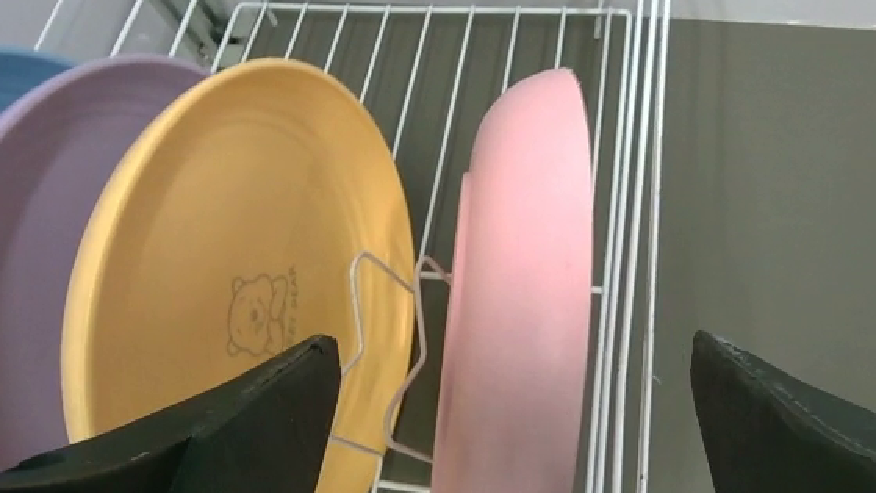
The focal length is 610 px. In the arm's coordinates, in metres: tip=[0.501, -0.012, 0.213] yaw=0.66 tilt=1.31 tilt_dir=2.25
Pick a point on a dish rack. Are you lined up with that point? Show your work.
Dish rack: pixel (471, 50)
Where the gripper would land if it went straight down: (541, 459)
Error right in the image: about -0.043 m
Error up in the image: about 0.263 m
Image right, in the arm's axes = (cos(yaw), sin(yaw)) = (cos(0.66), sin(0.66)) = (0.790, 0.613)
Image up, in the arm's axes = (-sin(yaw), cos(yaw)) = (-0.613, 0.790)
Move = error right * image right + error up * image up = -0.043 * (0.790, 0.613) + 0.263 * (-0.613, 0.790) = (-0.195, 0.181) m
Target = tip + move = (0.501, -0.012) + (-0.195, 0.181) = (0.306, 0.169) m
Length of the move = sqrt((-0.195)^2 + 0.181^2) = 0.266 m
Lined up (within 0.02 m)? 0.266 >= 0.02, so no
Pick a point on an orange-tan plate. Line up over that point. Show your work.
Orange-tan plate: pixel (236, 287)
Where the gripper would land if it went straight down: (541, 459)
Error right in the image: about -0.110 m
Error up in the image: about 0.045 m
Image right, in the arm's axes = (cos(yaw), sin(yaw)) = (cos(0.66), sin(0.66)) = (0.790, 0.613)
Image up, in the arm's axes = (-sin(yaw), cos(yaw)) = (-0.613, 0.790)
Move = error right * image right + error up * image up = -0.110 * (0.790, 0.613) + 0.045 * (-0.613, 0.790) = (-0.114, -0.032) m
Target = tip + move = (0.501, -0.012) + (-0.114, -0.032) = (0.387, -0.044) m
Length of the move = sqrt((-0.114)^2 + (-0.032)^2) = 0.118 m
Lined up already (within 0.02 m)? 0.118 >= 0.02, so no
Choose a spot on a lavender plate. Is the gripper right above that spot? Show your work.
Lavender plate: pixel (47, 207)
Where the gripper would land if it went straight down: (541, 459)
Error right in the image: about -0.162 m
Error up in the image: about 0.060 m
Image right, in the arm's axes = (cos(yaw), sin(yaw)) = (cos(0.66), sin(0.66)) = (0.790, 0.613)
Image up, in the arm's axes = (-sin(yaw), cos(yaw)) = (-0.613, 0.790)
Move = error right * image right + error up * image up = -0.162 * (0.790, 0.613) + 0.060 * (-0.613, 0.790) = (-0.165, -0.052) m
Target = tip + move = (0.501, -0.012) + (-0.165, -0.052) = (0.336, -0.064) m
Length of the move = sqrt((-0.165)^2 + (-0.052)^2) = 0.173 m
Lined up (within 0.02 m)? 0.173 >= 0.02, so no
